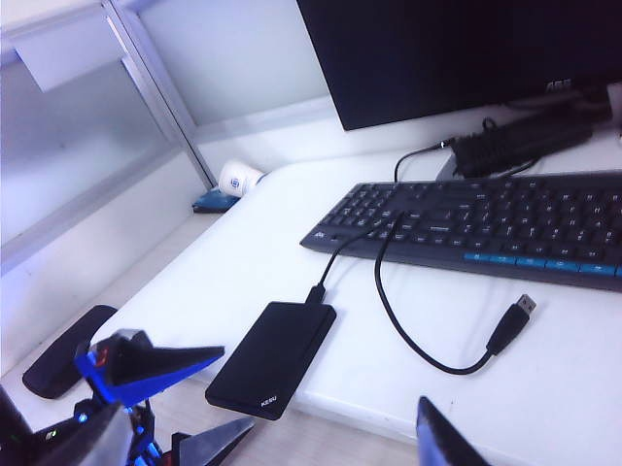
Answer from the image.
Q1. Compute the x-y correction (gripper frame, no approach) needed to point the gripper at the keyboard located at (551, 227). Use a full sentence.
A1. In the end effector's frame, pointing the fingers straight at the keyboard located at (551, 227) calls for a shift of 20.4 cm right and 11.4 cm down.

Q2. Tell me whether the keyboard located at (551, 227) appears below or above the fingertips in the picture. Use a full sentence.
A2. In the picture, the keyboard located at (551, 227) is above the fingertips.

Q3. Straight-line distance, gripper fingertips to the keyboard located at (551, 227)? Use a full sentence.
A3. The keyboard located at (551, 227) lies roughly 35.5 cm from the fingertips.

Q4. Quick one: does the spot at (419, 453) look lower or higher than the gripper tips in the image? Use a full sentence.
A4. The spot at (419, 453) is lower in the image.

